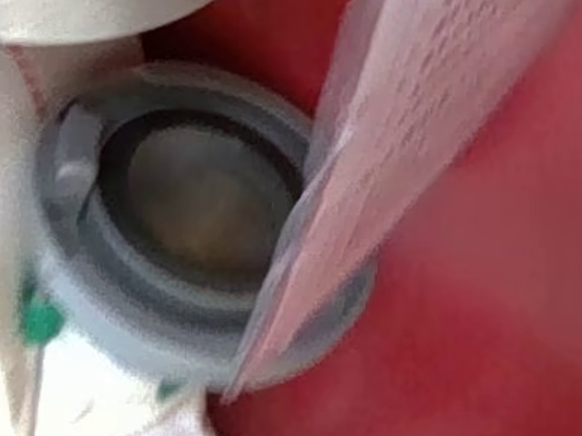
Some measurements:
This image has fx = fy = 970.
How far is it from the grey hose coupling @ (187, 202) over to the spot at pixel (555, 409)?
=> 148 millimetres
From the camera's viewpoint, is the spot at pixel (540, 124) closer in than the spot at pixel (555, 409)? (Y/N)
=> Y
Using depth, how far is the spot at pixel (5, 399) from the spot at pixel (488, 182)?
=> 163 millimetres
What's the depth to the grey hose coupling @ (187, 202)?
=> 289 millimetres
what is distance of the spot at pixel (148, 172) to the camera
=> 287 millimetres
Can you measure the spot at pixel (540, 124) to the spot at pixel (307, 54)?
=> 75 millimetres
